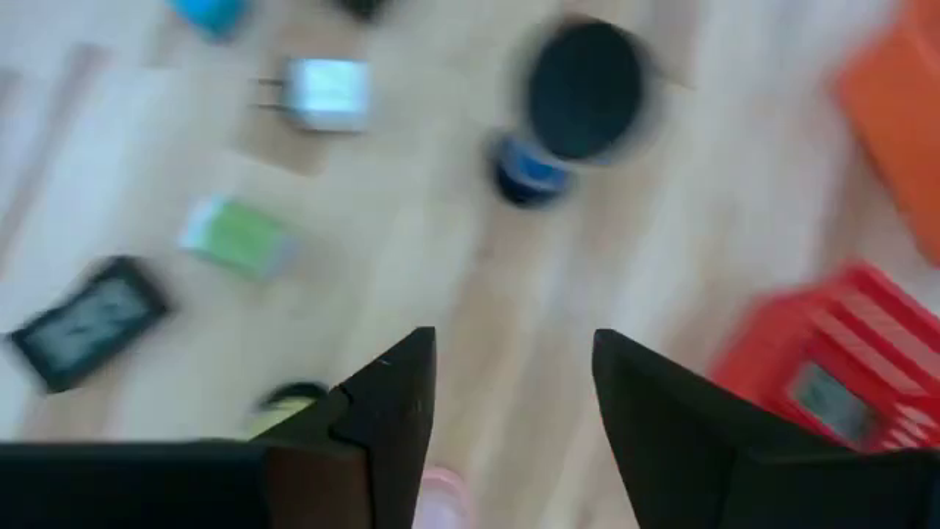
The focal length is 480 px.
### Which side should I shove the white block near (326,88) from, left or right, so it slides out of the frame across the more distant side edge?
left

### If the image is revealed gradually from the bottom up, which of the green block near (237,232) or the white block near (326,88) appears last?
the white block

